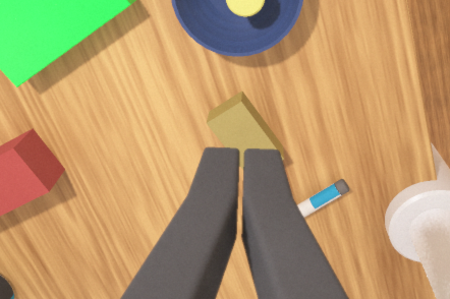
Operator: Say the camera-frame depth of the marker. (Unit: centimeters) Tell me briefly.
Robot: It's roughly 47 centimetres from the lens.
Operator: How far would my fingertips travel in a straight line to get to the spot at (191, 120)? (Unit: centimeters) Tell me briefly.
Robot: I estimate 33 centimetres.
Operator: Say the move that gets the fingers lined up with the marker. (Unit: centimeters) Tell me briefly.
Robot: 8 centimetres right and 21 centimetres down, then it's aligned.
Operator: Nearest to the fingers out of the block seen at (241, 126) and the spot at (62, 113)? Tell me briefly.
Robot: The block seen at (241, 126) is the closer one.
